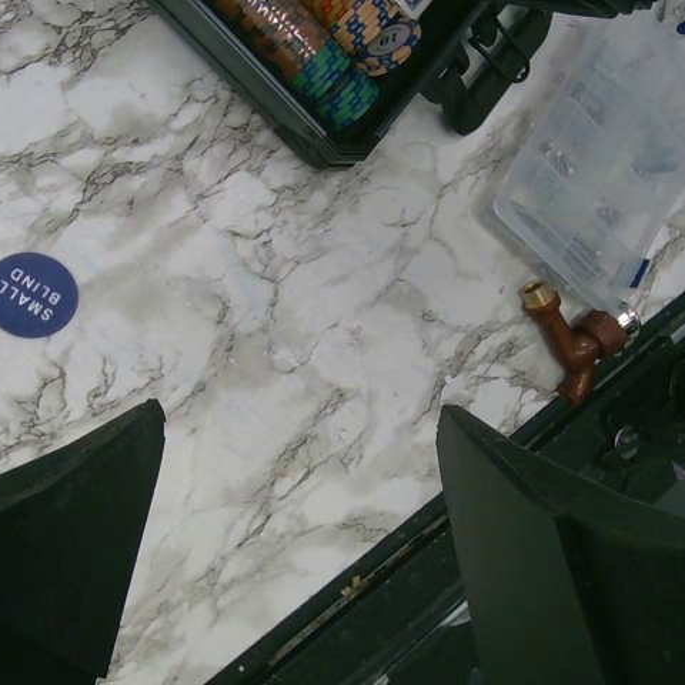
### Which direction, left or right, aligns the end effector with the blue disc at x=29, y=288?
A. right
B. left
B.

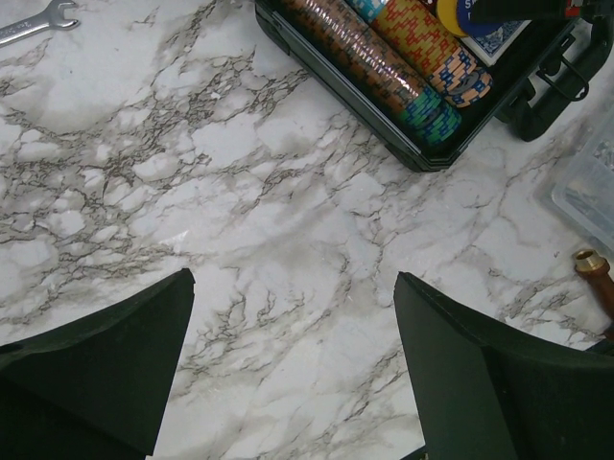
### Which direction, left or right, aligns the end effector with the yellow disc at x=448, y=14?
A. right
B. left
A.

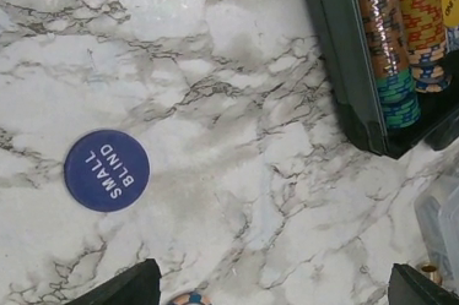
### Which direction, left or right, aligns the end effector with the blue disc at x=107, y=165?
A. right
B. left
B.

